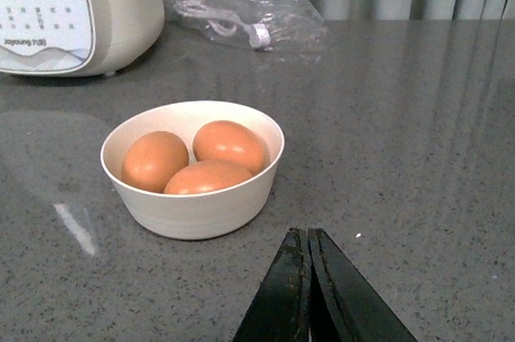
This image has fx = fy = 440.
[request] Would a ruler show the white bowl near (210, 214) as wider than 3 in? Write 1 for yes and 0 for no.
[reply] 1
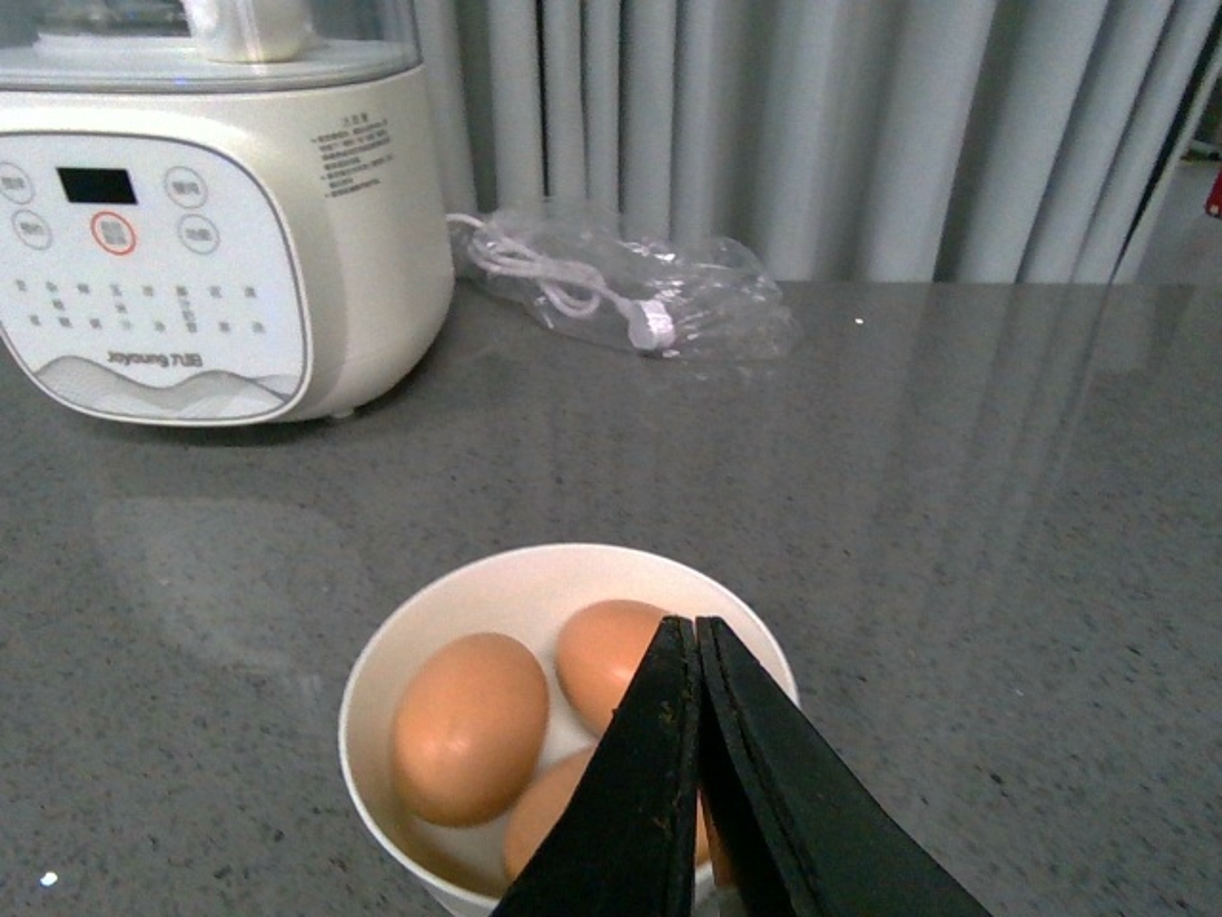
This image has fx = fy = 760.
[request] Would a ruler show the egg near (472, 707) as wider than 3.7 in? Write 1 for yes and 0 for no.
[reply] 0
